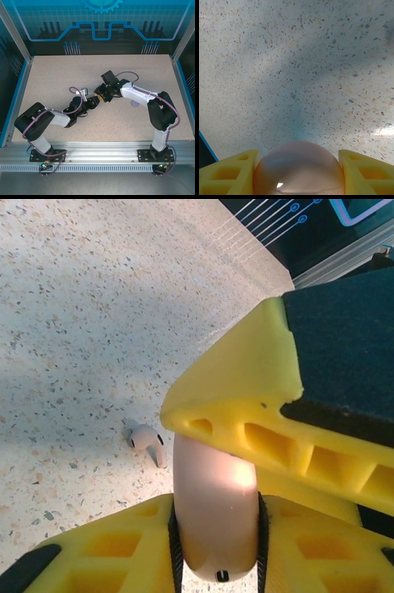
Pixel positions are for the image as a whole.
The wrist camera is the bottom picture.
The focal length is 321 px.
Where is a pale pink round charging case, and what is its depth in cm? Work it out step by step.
Location: (215, 478)
Edges: (175, 507), (257, 507)
Size in the image = 257 − 175 = 82 px
Physical size ≈ 2.0 cm
Distance from the camera = focal length × physical size / size in the image = 321 × 2.0 / 82 = 7.8 cm
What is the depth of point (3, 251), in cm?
17.6
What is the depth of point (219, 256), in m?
0.429
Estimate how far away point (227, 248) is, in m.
0.465
